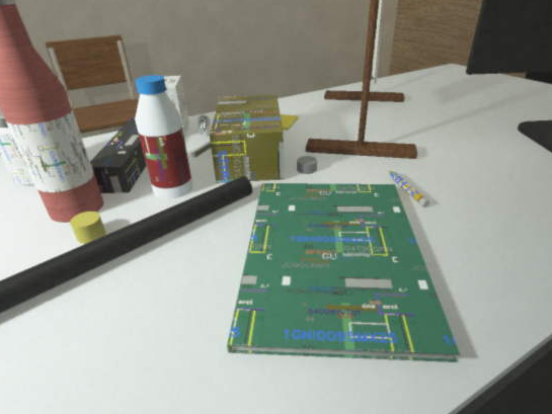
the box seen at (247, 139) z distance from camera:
46 cm
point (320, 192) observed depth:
44 cm
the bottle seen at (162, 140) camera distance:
42 cm
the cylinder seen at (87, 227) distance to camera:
38 cm
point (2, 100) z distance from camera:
35 cm
